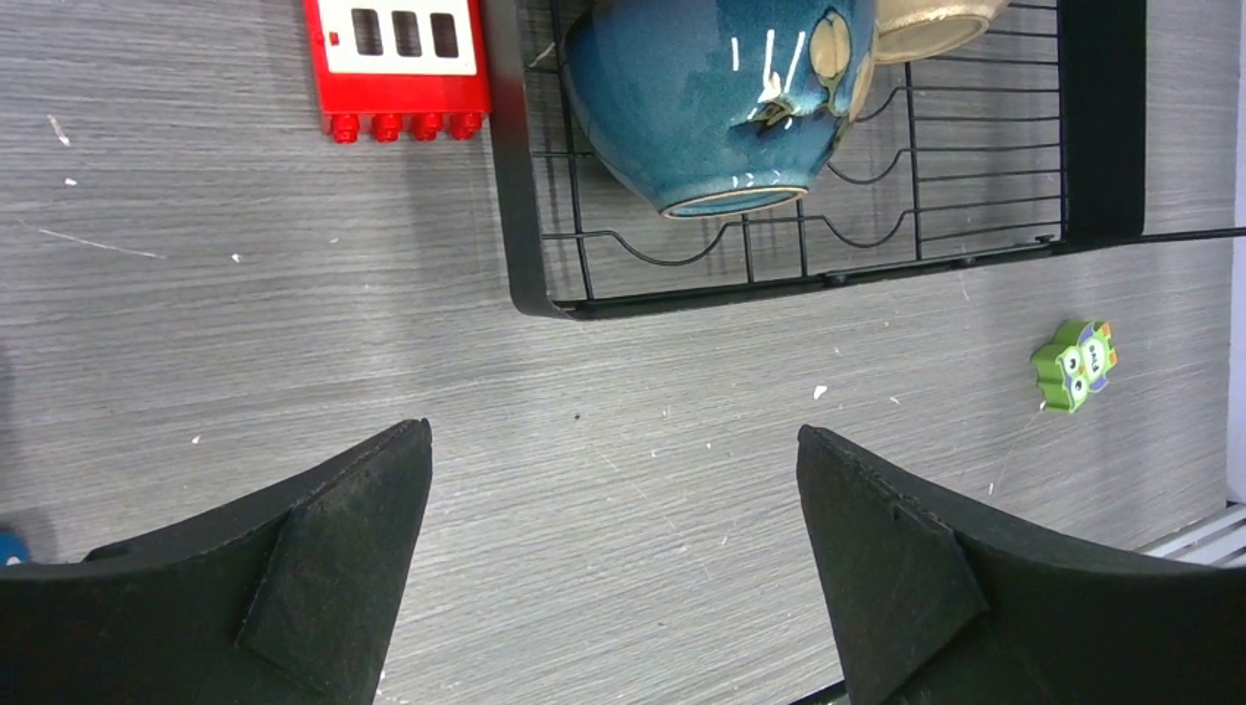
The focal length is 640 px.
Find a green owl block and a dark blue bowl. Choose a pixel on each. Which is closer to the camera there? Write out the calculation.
Green owl block: pixel (1074, 360), depth ≈ 46.4 cm
Dark blue bowl: pixel (716, 84), depth ≈ 20.4 cm
Compare the depths: 20.4 < 46.4
Answer: dark blue bowl
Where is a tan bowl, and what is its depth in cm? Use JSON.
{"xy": [914, 43], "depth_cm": 30.9}
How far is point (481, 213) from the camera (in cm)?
28.8
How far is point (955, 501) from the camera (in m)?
0.095
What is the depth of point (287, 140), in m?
0.252
